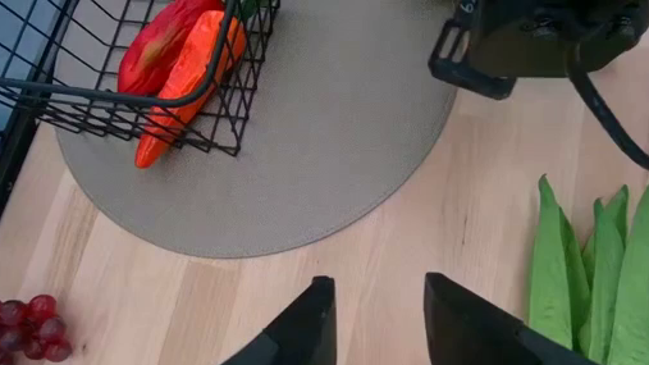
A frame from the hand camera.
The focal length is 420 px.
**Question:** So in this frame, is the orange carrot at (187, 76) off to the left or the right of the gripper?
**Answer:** left

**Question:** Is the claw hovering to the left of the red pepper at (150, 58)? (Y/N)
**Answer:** N

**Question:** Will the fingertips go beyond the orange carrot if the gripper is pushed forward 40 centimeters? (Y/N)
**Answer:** Y

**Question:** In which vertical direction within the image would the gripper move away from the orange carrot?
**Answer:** down

